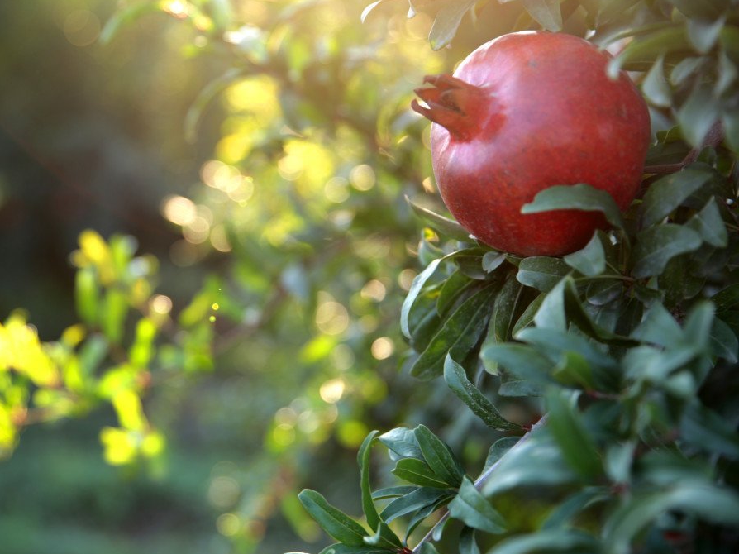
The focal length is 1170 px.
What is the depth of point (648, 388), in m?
0.40
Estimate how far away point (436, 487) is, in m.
0.50
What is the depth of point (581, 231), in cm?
47.8
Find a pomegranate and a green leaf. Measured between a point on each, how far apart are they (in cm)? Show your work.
Pomegranate: at (532, 139), depth ≈ 46.4 cm
Green leaf: at (367, 492), depth ≈ 49.8 cm
Gap across the image ≈ 16.1 cm
Depth gap = 49.8 − 46.4 = 3.4 cm
Total distance = √(gap across the image² + depth gap²) = √(16.1² + 3.4²) = 16.5 cm
